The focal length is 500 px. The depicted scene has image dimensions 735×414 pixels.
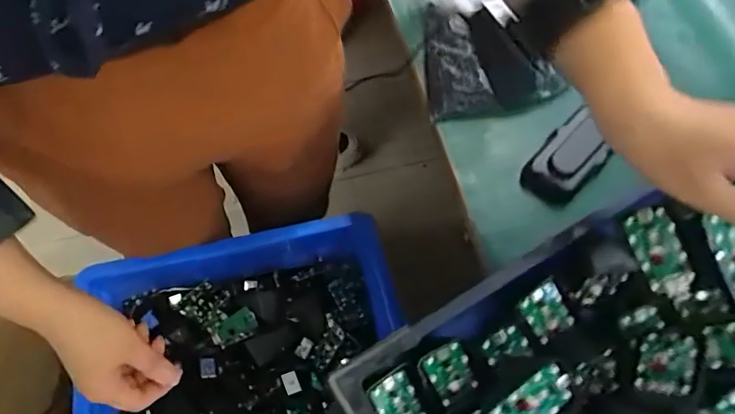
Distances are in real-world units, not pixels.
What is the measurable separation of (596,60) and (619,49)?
0.058ft

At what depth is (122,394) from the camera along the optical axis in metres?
0.374

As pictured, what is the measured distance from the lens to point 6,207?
0.941 ft

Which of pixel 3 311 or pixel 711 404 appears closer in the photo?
pixel 3 311

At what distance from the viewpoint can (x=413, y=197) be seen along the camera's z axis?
3.872 feet

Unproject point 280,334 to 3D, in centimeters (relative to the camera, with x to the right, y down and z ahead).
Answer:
(-11.9, 17.1, 66.0)

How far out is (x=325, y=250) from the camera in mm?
686

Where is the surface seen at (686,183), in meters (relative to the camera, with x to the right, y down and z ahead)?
(0.173, -0.013, 0.294)

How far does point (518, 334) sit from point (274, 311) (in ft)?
1.272

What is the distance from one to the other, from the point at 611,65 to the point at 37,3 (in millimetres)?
302

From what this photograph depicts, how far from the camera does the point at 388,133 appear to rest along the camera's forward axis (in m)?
1.199

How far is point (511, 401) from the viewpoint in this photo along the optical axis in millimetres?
347

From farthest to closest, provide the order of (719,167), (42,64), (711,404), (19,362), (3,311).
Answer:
(19,362) > (711,404) > (3,311) > (719,167) > (42,64)

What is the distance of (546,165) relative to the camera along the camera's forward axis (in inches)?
18.55

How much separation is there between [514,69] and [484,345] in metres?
0.199

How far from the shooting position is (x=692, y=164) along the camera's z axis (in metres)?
0.286

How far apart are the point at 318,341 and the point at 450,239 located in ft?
1.709

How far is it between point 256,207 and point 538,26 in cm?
55.4

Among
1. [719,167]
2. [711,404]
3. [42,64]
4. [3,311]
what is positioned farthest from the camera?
[711,404]

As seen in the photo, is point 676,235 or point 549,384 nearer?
point 549,384

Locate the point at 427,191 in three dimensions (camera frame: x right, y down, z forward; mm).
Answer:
(131, -36, 1154)

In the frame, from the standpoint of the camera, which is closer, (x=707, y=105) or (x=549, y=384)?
(x=707, y=105)

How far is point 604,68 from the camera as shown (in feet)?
1.052
